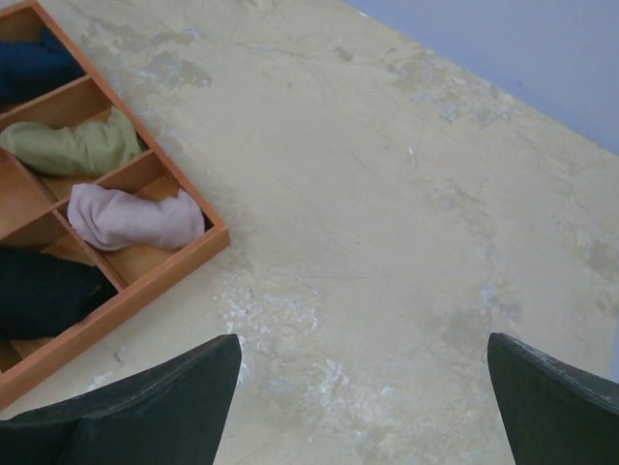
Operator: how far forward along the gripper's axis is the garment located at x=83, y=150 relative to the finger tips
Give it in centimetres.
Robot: Roughly 21.0 centimetres.
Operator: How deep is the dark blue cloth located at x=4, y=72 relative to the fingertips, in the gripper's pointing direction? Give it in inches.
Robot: Roughly 10.2 inches.
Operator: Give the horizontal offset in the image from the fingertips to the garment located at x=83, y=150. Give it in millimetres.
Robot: Left 222 millimetres.
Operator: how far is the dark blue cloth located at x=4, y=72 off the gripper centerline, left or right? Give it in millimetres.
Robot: Left 291 millimetres.
